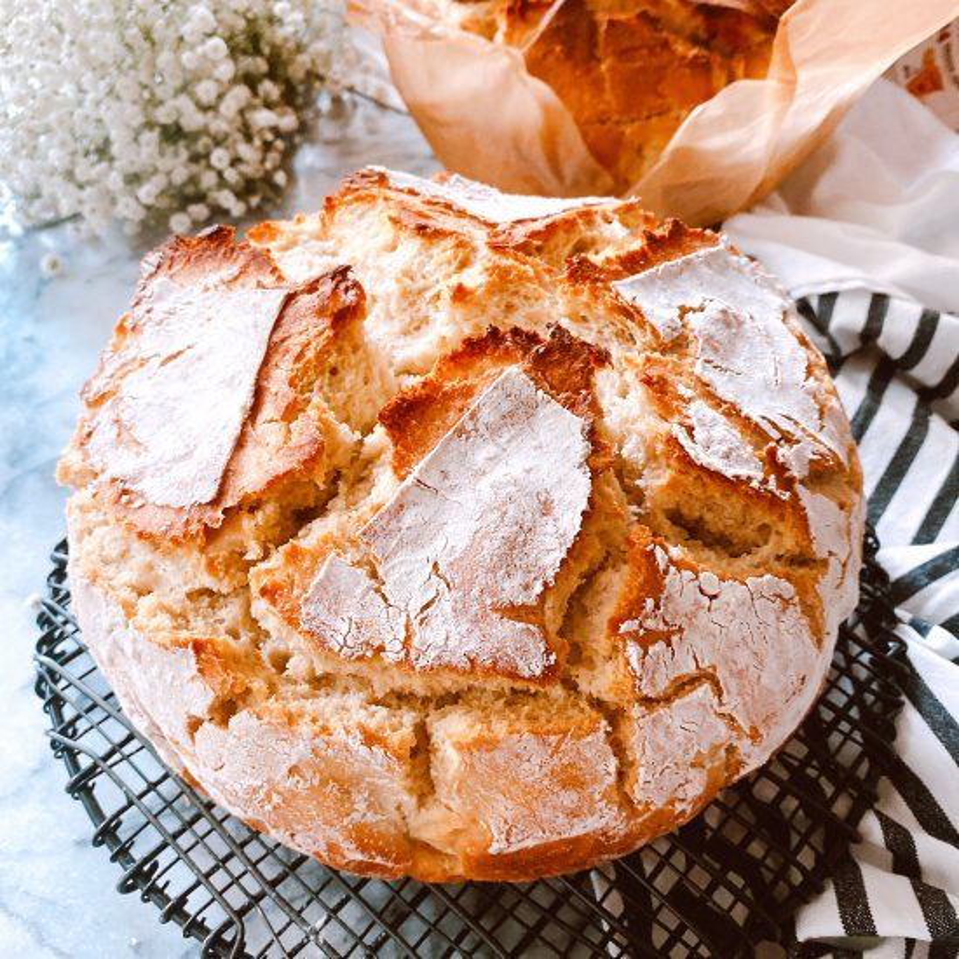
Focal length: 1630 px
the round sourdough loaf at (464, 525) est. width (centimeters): 21.5
